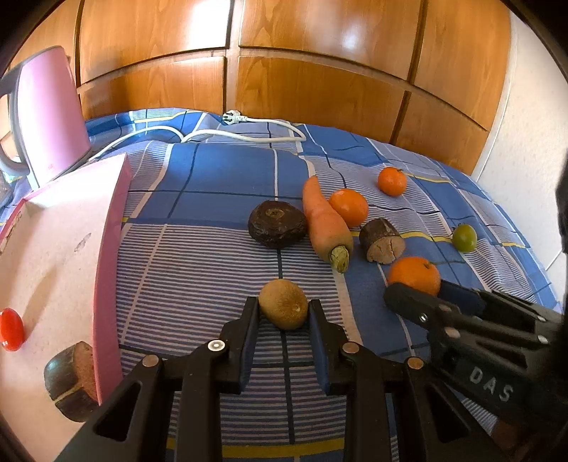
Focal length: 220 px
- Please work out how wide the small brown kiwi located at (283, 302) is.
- 2.9 centimeters.
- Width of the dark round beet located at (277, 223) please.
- 4.0 centimeters.
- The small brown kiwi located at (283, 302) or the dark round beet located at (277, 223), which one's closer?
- The small brown kiwi.
